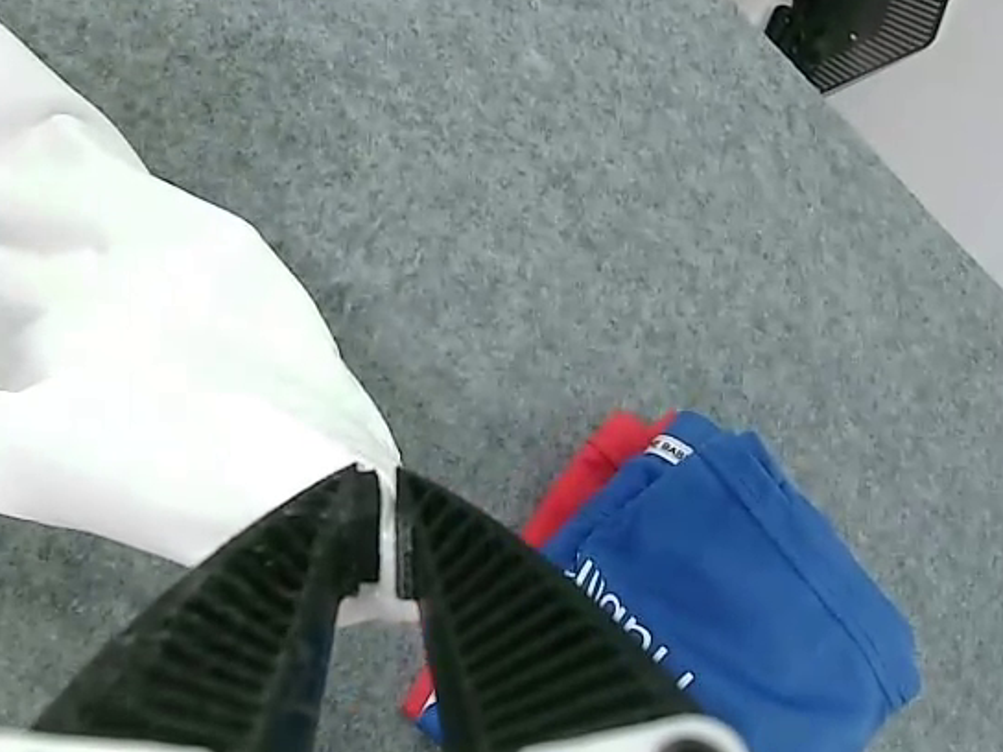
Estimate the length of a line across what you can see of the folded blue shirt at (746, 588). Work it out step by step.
Physical size ≈ 17.9 cm
Opposite edges: (589, 439), (886, 720)
Size in pixels = sqrt((886 - 589)^2 + (720 - 439)^2) = 409 px
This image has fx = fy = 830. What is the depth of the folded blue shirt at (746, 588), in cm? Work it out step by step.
Depth = focal length * physical size / size in pixels = 830 * 17.9 / 409 = 36.3 cm
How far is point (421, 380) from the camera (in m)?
0.360
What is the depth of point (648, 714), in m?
0.085
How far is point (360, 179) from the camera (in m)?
0.358
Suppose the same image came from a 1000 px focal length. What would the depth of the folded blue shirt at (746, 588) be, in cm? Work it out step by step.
Depth = focal length * physical size / size in pixels = 1000 * 17.9 / 409 = 43.8 cm
